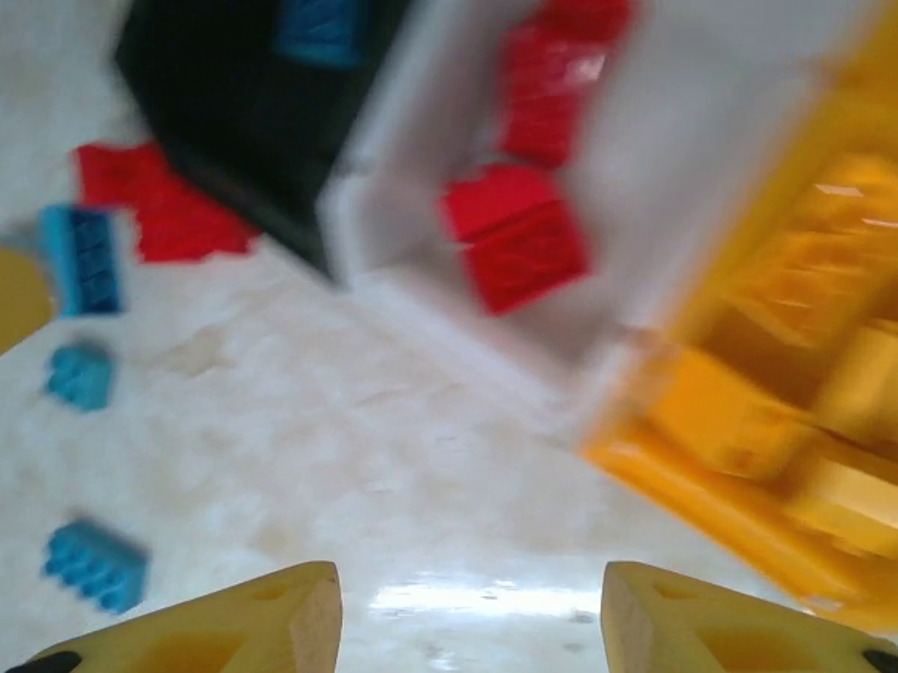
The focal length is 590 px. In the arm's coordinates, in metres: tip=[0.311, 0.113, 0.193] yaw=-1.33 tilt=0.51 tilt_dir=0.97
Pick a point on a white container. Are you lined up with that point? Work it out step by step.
White container: at (699, 101)
Spot straight below the gripper: (593, 438)
Error right in the image ≈ 0.034 m
Error up in the image ≈ 0.132 m
Image right, in the arm's axes = (cos(yaw), sin(yaw)) = (cos(-1.33), sin(-1.33)) = (0.238, -0.971)
Image up, in the arm's axes = (-sin(yaw), cos(yaw)) = (0.971, 0.238)
Move = error right × image right + error up × image up = 0.034 × (0.238, -0.971) + 0.132 × (0.971, 0.238) = (0.136, -0.002) m
Goal = tip + move = (0.311, 0.113) + (0.136, -0.002) = (0.447, 0.111) m
Distance to move = √(0.136² + (-0.002)²) = 0.136 m
Lined up (within 0.02 m)? 0.136 ≥ 0.02, so no
